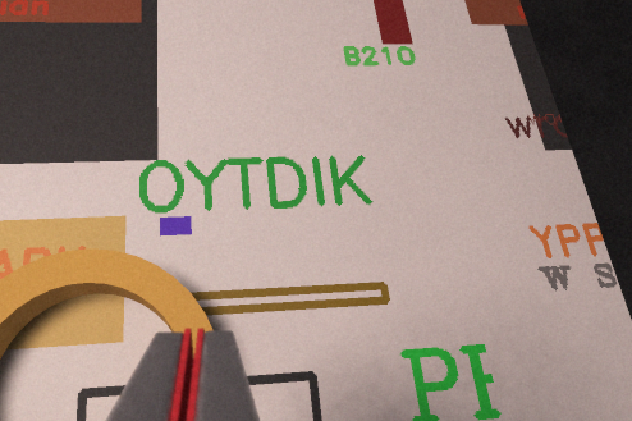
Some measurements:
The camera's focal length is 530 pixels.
**Is the roll of tape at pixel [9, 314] inside 200 mm of the manipulator's finger tips? Yes or no?**
Yes.

**To line the hand up with the spot at pixel [586, 398], how far left or right, and how far up or down? Tell me briefly.**
Roughly 152 mm to the right and 119 mm down.

**Is the spot at pixel [298, 206] left or right of the gripper, and by how much? Tell me briefly.**
Should be 32 mm to the right.

